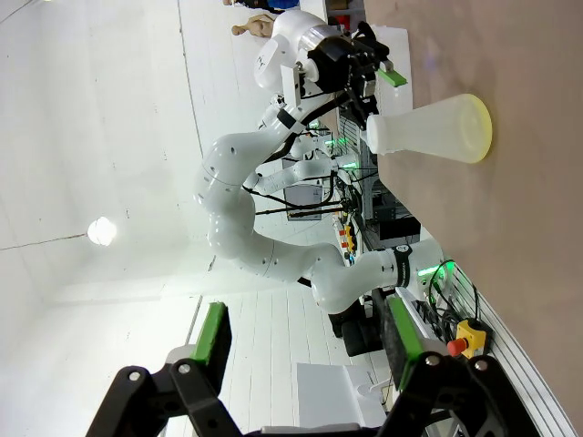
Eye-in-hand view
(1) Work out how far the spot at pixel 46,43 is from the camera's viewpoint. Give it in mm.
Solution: Roughly 3023 millimeters.
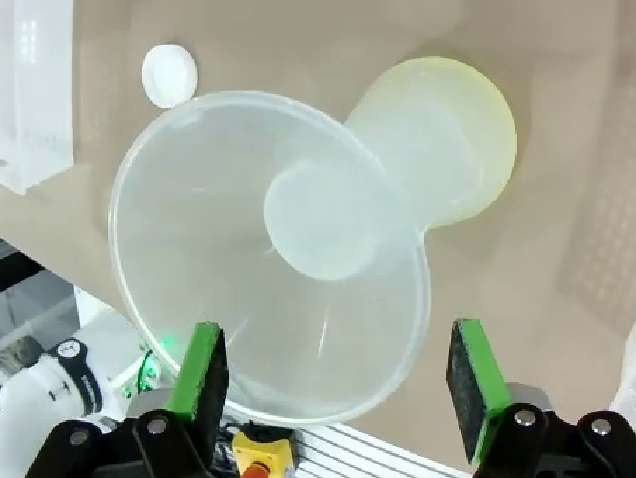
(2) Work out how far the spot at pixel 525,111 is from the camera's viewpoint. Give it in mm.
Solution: Roughly 285 millimeters.
